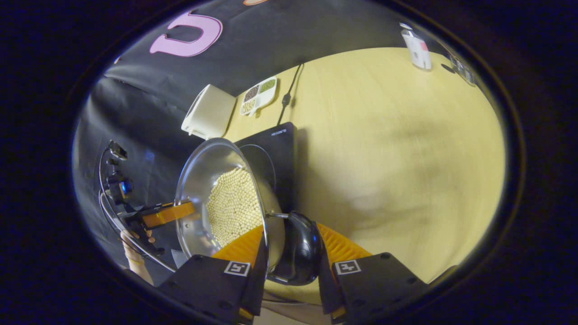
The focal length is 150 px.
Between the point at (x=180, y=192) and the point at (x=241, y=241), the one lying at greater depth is the point at (x=180, y=192).
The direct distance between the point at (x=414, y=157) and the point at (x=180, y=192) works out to 18.0 in.
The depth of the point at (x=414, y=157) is 6.6 in.
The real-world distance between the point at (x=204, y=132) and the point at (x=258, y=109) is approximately 8.7 in.
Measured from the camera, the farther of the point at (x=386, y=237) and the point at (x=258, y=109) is the point at (x=258, y=109).
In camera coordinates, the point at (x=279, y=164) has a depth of 9.8 in.
